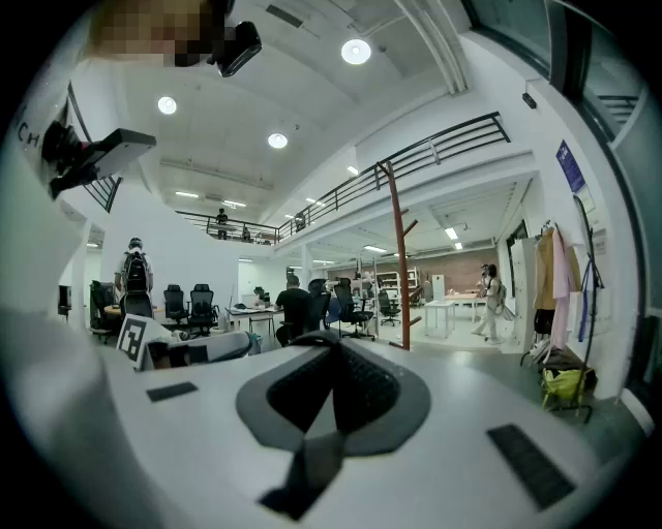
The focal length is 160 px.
Which of the point at <200, 177> and the point at <327, 128> is at the greater distance from the camera? the point at <200, 177>
Which object lies further away from the lens, the point at <356, 319> or the point at <369, 160>? the point at <369, 160>
Can you tell how far the point at <241, 314> is from the camera, in feet? No need to be exact. Don't use digits. six feet
nearer the camera? the point at <311, 298> or the point at <381, 143> the point at <311, 298>
Measure the straight-line distance from the point at <327, 128> to the point at <381, 143>. (Unit: feet) No need to be exact. Don't use digits. eight feet
Using depth, how far is the point at <311, 298> from the point at <241, 314>, in feet? No need to be exact. Don't use digits. three feet
